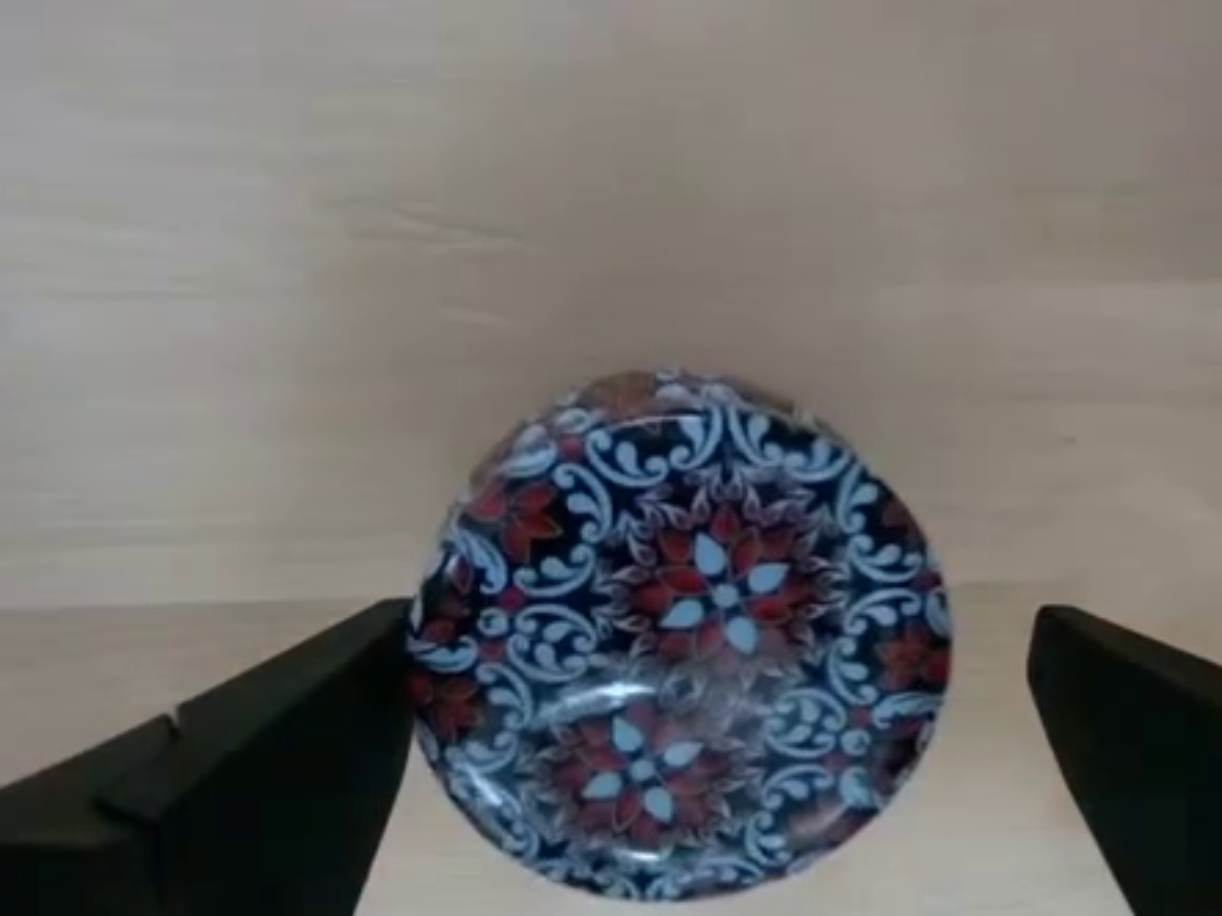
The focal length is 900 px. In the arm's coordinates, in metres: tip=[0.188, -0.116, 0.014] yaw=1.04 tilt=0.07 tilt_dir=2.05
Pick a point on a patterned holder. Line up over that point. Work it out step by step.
Patterned holder: pixel (679, 630)
Where the gripper would land: (738, 648)
Gap right in the image ≈ -0.008 m
Gap up in the image ≈ 0.008 m
Image right, in the arm's axes = (cos(yaw), sin(yaw)) = (cos(1.04), sin(1.04)) = (0.506, 0.862)
Image up, in the arm's axes = (-sin(yaw), cos(yaw)) = (-0.862, 0.506)
Move = gap right × image right + gap up × image up = -0.008 × (0.506, 0.862) + 0.008 × (-0.862, 0.506) = (-0.011, -0.003) m
Target = tip + move = (0.188, -0.116) + (-0.011, -0.003) = (0.177, -0.119) m
Length of the move = √((-0.011)² + (-0.003)²) = 0.011 m
Lined up before moving (within 0.02 m)? 0.011 < 0.02, so yes
